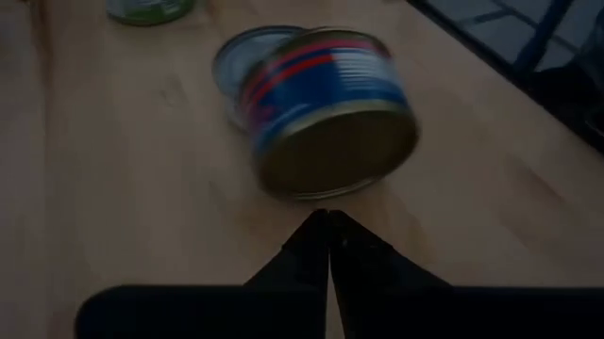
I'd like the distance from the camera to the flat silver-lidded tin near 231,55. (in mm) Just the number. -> 200
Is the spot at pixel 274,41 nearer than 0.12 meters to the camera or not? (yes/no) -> No
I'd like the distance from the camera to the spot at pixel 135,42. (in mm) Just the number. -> 260
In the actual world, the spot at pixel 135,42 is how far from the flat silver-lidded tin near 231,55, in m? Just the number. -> 0.119
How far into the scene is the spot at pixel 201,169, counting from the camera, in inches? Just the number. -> 7.4
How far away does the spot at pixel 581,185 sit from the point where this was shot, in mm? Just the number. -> 189
